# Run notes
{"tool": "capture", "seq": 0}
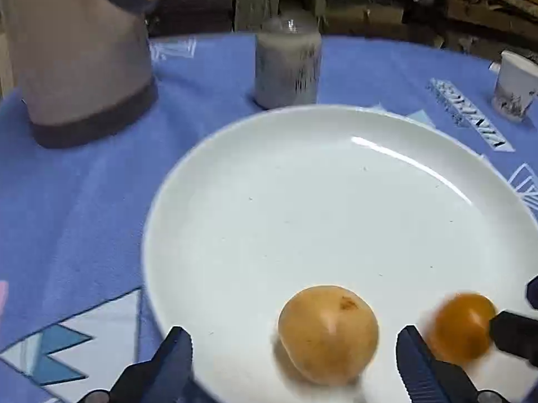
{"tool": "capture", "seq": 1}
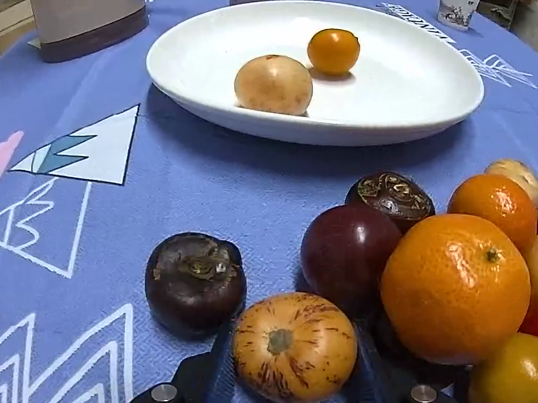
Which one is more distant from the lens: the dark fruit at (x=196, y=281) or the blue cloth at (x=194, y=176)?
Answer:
blue cloth
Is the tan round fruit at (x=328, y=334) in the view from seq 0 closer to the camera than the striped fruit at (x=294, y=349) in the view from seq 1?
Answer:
No.
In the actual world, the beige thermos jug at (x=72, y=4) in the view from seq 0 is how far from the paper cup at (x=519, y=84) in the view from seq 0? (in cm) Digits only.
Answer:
50.3
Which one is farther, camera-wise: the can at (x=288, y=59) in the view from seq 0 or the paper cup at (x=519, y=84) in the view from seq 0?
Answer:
paper cup
